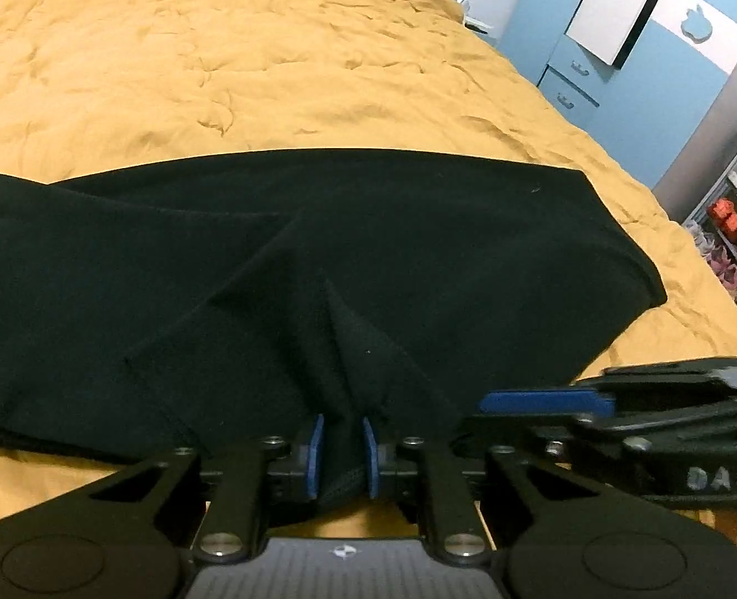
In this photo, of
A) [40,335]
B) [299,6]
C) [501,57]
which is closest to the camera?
[40,335]

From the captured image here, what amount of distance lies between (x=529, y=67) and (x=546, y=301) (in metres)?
1.876

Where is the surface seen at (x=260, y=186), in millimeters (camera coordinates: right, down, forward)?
(-69, -75, 254)

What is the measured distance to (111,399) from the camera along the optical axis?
0.139 meters

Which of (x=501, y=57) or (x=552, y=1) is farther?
(x=552, y=1)

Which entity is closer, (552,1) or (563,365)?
(563,365)

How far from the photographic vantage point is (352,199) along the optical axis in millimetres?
268

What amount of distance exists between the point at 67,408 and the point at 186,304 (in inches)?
2.78

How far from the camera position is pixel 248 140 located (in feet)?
0.979

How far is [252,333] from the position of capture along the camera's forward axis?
168 millimetres

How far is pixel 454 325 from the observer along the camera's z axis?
21.1cm

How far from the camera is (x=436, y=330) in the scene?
0.675 feet

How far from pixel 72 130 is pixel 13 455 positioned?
0.884ft

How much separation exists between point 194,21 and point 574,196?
1.965ft

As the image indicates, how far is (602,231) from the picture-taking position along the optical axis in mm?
349

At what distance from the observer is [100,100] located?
292 millimetres

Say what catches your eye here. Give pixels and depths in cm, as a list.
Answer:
- blue cabinet [619, 94]: 120.8 cm
- mustard-yellow bedcover [176, 66]: 36.9 cm

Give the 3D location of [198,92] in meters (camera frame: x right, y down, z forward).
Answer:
(-0.158, -0.201, 0.334)
